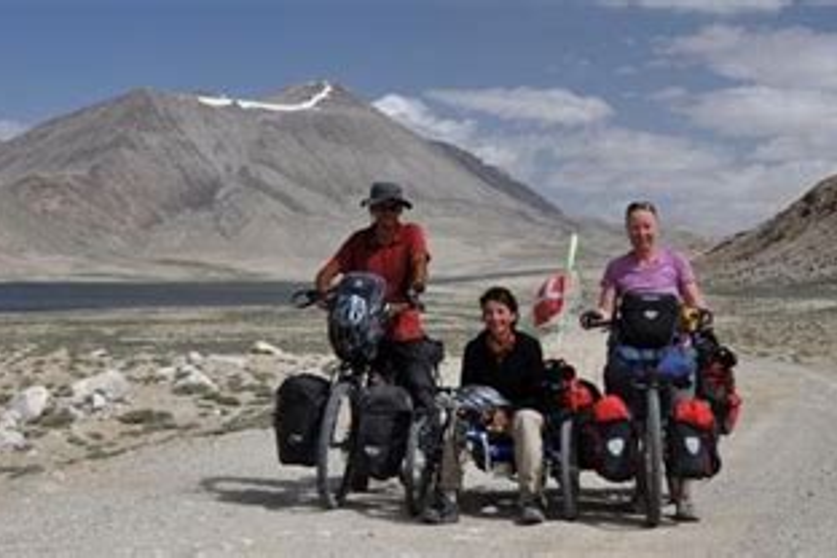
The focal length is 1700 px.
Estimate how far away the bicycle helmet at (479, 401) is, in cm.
1140.6
